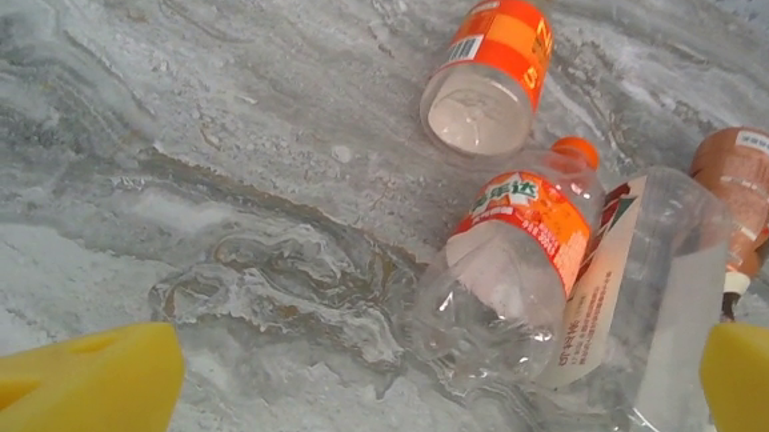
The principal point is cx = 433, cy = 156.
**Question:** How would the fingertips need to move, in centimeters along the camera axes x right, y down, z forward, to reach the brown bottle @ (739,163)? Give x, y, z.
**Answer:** (18.9, -3.1, 23.0)

